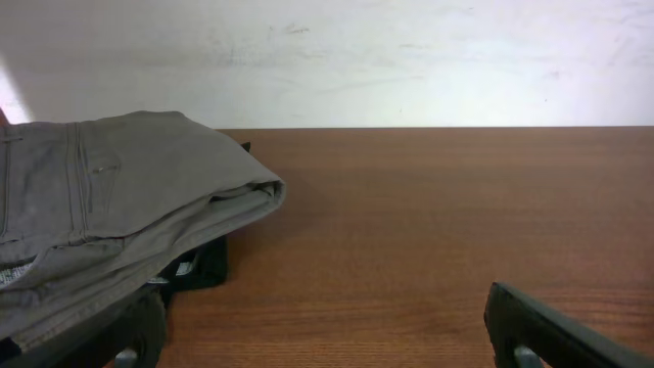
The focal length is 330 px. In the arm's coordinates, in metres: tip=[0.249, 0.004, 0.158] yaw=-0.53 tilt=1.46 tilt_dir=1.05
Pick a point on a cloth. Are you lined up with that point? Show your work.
Cloth: pixel (128, 187)
Where the gripper would land if lowered vertically: below the image
Error right in the image ~ -0.184 m
Error up in the image ~ 0.192 m
Image right, in the arm's axes = (cos(yaw), sin(yaw)) = (cos(-0.53), sin(-0.53)) = (0.863, -0.506)
Image up, in the arm's axes = (-sin(yaw), cos(yaw)) = (0.506, 0.863)
Move = error right * image right + error up * image up = -0.184 * (0.863, -0.506) + 0.192 * (0.506, 0.863) = (-0.062, 0.259) m
New position = tip + move = (0.249, 0.004) + (-0.062, 0.259) = (0.187, 0.263) m
Length of the move = sqrt((-0.062)**2 + 0.259**2) = 0.266 m
Lined up (within 0.02 m)? 0.266 >= 0.02, so no
